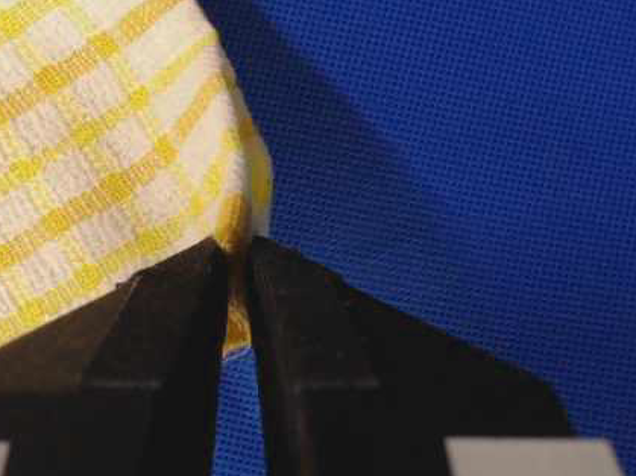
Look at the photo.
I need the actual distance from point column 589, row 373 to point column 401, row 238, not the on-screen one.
4.5cm
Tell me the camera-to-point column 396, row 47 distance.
20.6cm
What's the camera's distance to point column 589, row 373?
19.8cm
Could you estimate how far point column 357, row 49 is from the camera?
20.6cm
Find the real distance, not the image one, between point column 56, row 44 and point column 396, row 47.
6.9cm
